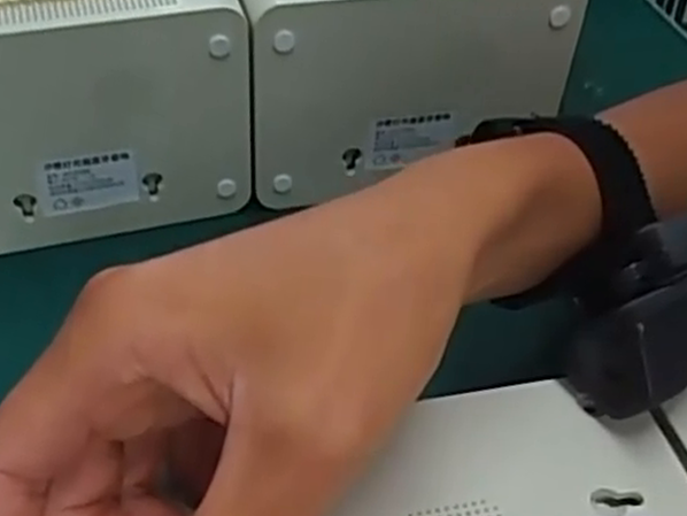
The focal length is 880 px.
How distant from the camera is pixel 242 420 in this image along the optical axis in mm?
184

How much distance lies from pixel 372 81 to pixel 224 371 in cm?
21.1

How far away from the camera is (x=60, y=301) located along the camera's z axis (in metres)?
0.381

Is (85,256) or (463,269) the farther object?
(85,256)

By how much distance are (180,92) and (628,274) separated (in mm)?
189

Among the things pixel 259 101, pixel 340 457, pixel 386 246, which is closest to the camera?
pixel 340 457

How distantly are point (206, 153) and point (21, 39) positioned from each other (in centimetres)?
8.9

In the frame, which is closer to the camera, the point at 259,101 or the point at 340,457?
the point at 340,457

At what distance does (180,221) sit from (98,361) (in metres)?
0.215

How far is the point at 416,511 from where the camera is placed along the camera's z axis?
0.233 metres

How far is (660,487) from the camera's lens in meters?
0.243

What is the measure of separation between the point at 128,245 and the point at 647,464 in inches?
9.37

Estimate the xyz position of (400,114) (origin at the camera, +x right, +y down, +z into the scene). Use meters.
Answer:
(0.025, -0.062, 0.385)

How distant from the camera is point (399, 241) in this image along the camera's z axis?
203mm

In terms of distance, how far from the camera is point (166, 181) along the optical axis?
376 millimetres

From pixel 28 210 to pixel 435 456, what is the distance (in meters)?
0.210

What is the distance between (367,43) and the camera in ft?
1.172

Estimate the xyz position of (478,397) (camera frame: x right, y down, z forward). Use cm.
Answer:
(4.0, 4.1, 26.3)

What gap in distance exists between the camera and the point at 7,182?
0.352m

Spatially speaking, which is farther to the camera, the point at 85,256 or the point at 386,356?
the point at 85,256

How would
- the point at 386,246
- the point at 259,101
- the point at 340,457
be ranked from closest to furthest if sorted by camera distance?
the point at 340,457 → the point at 386,246 → the point at 259,101

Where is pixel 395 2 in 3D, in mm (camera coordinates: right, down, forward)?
(20, -99, 346)

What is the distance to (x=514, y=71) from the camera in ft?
1.258
